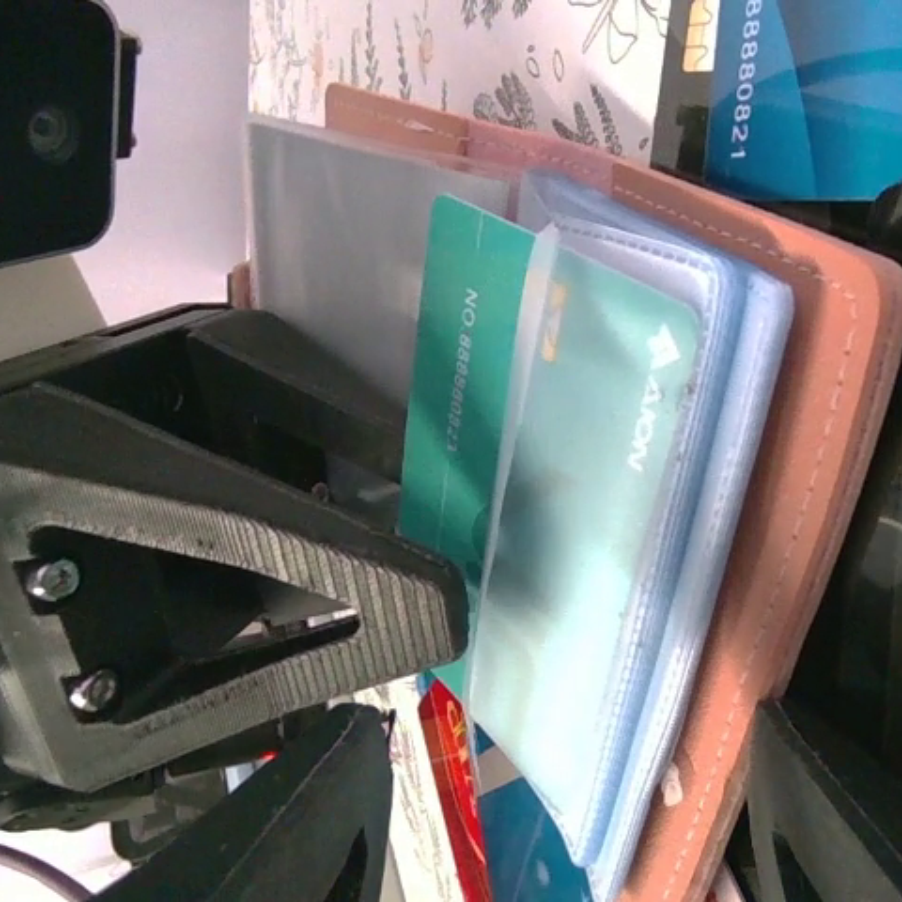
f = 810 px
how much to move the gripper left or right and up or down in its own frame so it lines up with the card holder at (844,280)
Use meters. Go 0.025 meters right and 0.054 meters up.
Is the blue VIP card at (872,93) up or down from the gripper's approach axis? Go up.
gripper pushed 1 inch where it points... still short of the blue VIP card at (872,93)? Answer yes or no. no
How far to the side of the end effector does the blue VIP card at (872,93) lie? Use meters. Should be 0.028 meters right.
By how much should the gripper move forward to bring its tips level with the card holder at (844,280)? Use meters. Estimated 0.005 meters.
